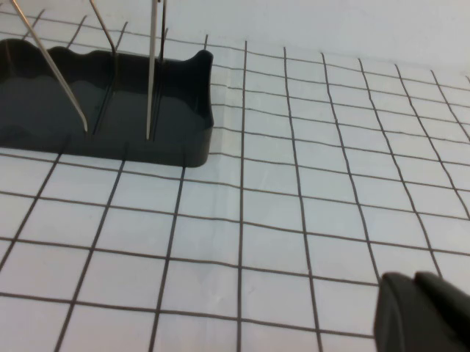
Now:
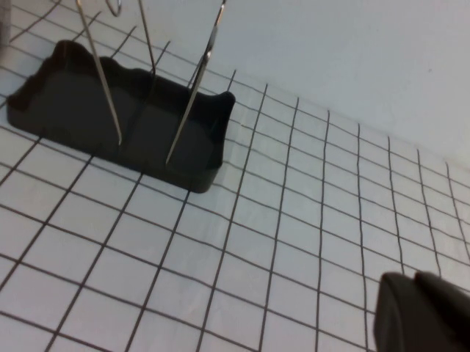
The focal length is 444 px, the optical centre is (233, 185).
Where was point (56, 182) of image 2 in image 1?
[21, 192]
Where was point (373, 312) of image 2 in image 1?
[441, 251]
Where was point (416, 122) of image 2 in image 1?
[422, 38]
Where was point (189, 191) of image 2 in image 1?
[183, 167]
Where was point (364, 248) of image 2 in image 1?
[406, 183]
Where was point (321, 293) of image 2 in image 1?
[372, 243]
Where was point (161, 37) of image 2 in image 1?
[117, 19]
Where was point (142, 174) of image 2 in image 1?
[123, 161]
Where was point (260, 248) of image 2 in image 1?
[284, 210]
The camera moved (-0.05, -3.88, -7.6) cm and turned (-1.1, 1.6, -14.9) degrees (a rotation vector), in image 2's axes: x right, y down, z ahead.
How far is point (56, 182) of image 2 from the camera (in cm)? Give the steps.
Match in image 1: (21, 192)
Lens distortion: small
With the camera's turn undone = (21, 192) rotated by (1.1, -1.6, 14.9) degrees = (12, 126)
Shift in y = 126 - 182 = -56 px
Pixels from centre = 126 - 185 = -59 px
Depth = (focal length * move down - pixels from centre * move ahead) / shift = (444 * (-3.88) - (-59) * (-7.6)) / (-56) = (-1722.72 - 448.4) / (-56) = -2171.12 / (-56) = 38.8 cm
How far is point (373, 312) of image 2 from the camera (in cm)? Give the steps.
Match in image 1: (441, 251)
Lens distortion: small
With the camera's turn undone = (441, 251) rotated by (1.1, -1.6, 14.9) degrees = (403, 290)
Shift in x = 403 - 373 = 30 px
Pixels from centre = 403 - 233 = 170 px
Depth = (focal length * move right - pixels from centre * move ahead) / shift = (444 * (-0.05) - 170 * (-7.6)) / 30 = (-22.2 - (-1292)) / 30 = 1269.8 / 30 = 42.3 cm
